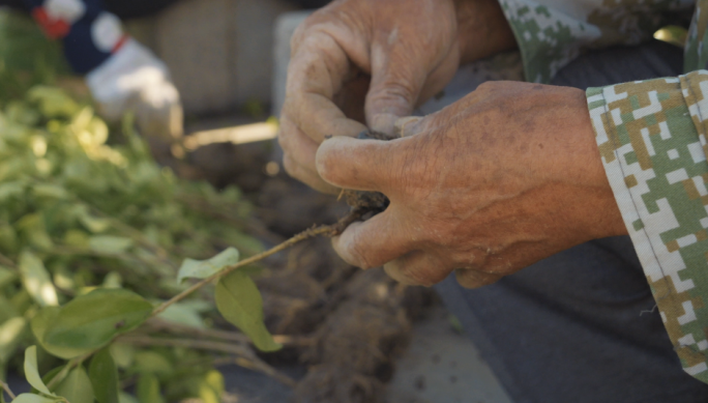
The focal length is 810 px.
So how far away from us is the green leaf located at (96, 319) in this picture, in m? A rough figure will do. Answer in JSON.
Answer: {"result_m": 0.46}
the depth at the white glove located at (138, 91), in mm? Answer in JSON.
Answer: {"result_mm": 1050}
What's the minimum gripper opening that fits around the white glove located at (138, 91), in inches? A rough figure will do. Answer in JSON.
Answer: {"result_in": 4}
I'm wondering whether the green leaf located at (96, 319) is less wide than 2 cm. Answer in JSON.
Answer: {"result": false}
